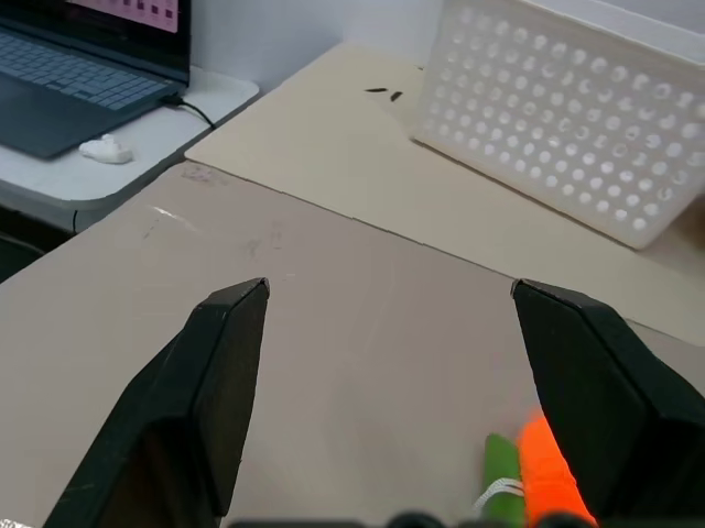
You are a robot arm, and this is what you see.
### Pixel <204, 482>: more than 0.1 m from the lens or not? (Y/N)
N

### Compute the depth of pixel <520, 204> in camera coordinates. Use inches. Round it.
14 in

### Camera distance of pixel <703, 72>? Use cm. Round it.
27 cm

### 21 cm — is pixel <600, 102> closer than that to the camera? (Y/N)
N

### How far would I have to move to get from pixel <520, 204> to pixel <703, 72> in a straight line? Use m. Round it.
0.14 m

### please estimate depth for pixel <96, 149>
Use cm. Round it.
43 cm

